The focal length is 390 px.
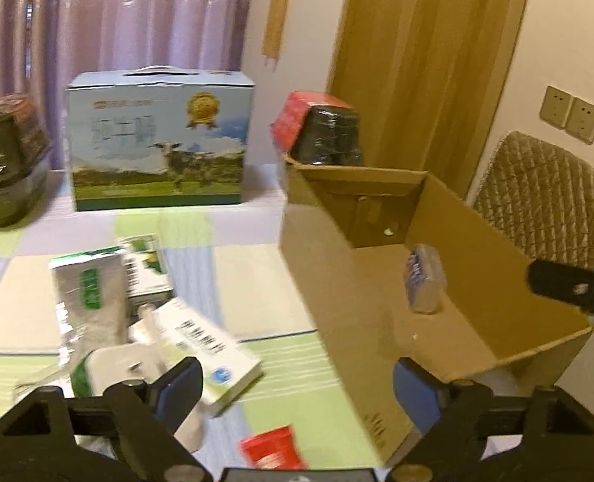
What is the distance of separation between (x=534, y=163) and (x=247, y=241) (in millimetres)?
681

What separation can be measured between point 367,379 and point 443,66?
0.76 m

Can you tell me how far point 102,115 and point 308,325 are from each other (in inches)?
15.61

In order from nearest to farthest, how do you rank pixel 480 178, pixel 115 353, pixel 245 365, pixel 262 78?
pixel 115 353 → pixel 245 365 → pixel 480 178 → pixel 262 78

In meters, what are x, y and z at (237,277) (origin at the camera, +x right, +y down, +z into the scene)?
(-0.075, 0.046, 0.481)

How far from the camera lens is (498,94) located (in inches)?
34.88

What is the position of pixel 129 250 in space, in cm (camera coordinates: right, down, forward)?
(-20.1, 0.9, 43.8)

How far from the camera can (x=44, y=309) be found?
0.37m

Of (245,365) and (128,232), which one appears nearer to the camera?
(245,365)

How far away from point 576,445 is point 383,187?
1.614ft

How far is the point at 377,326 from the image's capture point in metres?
0.29

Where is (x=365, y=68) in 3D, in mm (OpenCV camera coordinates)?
(139, -359, 744)

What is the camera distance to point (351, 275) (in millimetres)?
331

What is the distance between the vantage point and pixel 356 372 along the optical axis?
0.33 meters

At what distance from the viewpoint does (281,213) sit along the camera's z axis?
0.63 meters

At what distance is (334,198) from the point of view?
516 millimetres

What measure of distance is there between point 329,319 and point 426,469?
13.10 inches

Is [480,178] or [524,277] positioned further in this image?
[480,178]

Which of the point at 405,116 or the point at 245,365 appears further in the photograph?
the point at 405,116

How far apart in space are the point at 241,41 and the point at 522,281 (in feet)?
4.32

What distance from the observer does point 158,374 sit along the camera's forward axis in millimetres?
299

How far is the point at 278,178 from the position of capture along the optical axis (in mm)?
723

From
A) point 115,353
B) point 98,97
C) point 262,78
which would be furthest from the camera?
point 262,78
